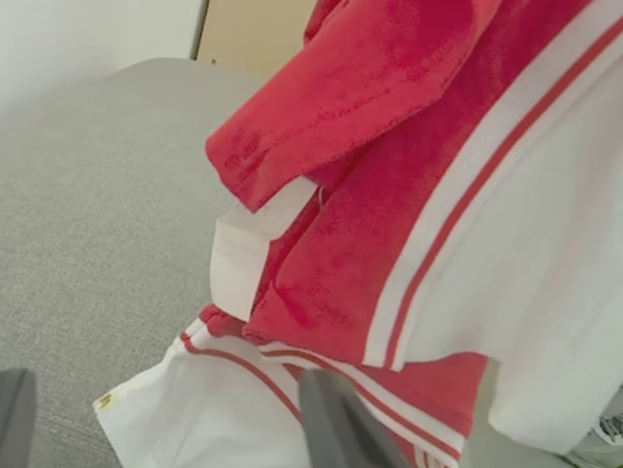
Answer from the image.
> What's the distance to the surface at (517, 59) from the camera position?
20.7 centimeters
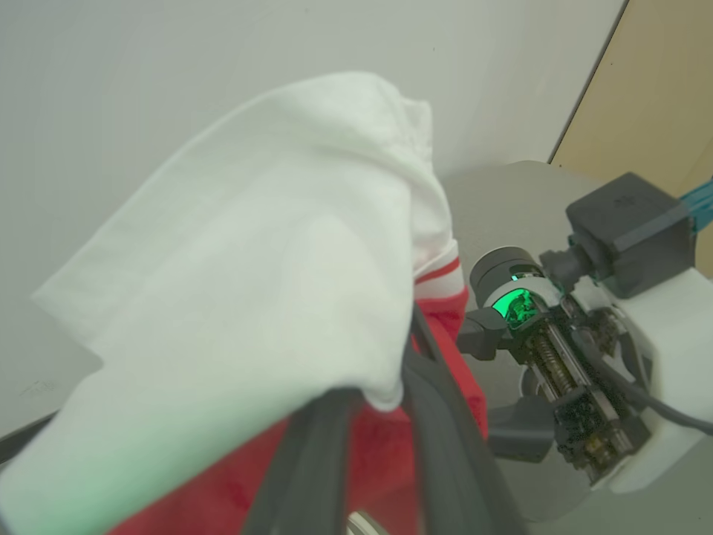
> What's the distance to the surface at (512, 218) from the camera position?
65.8 centimeters
